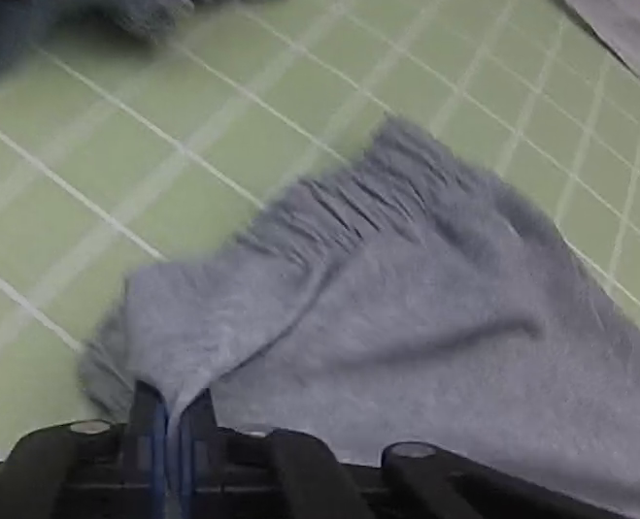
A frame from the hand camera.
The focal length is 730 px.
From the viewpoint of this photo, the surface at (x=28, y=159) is 26.2 centimetres away.
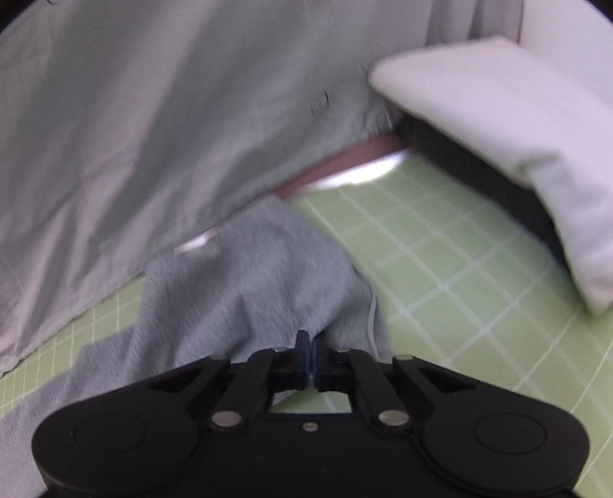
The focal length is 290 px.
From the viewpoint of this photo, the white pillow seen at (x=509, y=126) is 14.7 centimetres away.
